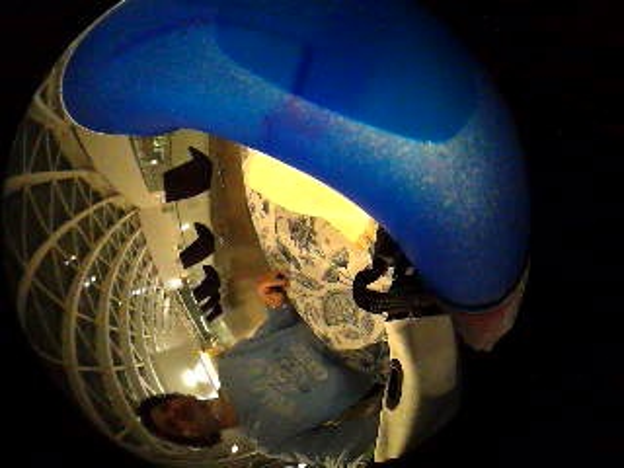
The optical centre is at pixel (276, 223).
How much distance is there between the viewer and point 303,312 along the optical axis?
327mm

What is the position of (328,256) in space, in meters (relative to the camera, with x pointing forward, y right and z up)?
(0.249, 0.089, -0.057)

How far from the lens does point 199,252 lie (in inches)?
103.18

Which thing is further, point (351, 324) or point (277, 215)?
point (277, 215)

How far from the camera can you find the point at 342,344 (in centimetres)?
24.0

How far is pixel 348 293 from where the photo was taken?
225 millimetres

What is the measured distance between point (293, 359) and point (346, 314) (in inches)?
10.49

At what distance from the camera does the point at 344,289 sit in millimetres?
231

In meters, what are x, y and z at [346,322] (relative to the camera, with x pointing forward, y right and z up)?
(0.231, 0.128, -0.184)

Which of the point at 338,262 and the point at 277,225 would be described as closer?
the point at 338,262

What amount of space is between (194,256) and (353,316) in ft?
9.383

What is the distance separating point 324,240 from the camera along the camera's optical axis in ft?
0.826

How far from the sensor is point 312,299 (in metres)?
0.293

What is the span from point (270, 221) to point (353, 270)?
22.3 centimetres

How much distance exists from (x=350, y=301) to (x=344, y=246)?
3.86 inches

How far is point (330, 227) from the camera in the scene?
0.237 metres

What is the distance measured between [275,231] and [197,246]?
268.5cm

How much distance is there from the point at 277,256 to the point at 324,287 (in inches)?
5.63

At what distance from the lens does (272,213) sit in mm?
360

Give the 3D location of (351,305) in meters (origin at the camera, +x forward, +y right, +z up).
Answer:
(0.220, 0.128, -0.139)

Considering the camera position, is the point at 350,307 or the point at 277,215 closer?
the point at 350,307
